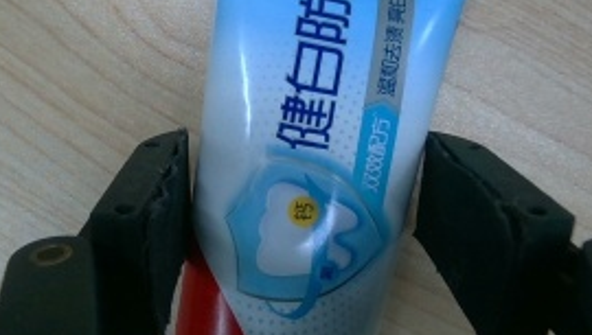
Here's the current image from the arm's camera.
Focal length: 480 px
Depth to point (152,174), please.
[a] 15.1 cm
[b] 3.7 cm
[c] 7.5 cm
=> [c] 7.5 cm
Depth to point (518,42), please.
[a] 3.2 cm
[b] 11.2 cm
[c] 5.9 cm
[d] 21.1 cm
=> [b] 11.2 cm
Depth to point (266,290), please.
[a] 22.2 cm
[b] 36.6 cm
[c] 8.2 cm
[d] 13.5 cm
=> [c] 8.2 cm
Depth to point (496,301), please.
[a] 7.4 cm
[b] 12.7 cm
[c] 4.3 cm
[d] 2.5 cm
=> [a] 7.4 cm
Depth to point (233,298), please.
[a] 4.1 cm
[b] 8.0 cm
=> [b] 8.0 cm
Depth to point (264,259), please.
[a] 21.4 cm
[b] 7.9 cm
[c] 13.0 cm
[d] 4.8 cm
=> [b] 7.9 cm
